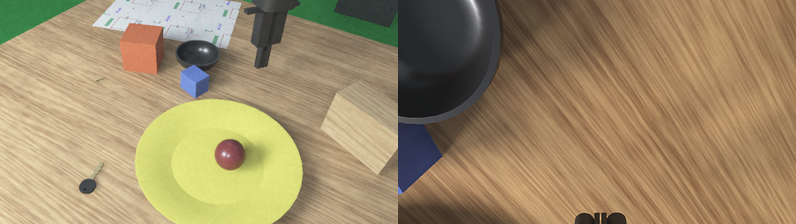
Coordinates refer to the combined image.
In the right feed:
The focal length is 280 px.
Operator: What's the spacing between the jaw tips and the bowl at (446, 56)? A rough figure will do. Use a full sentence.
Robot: The gap from the gripper tips to the bowl at (446, 56) is around 11 centimetres.
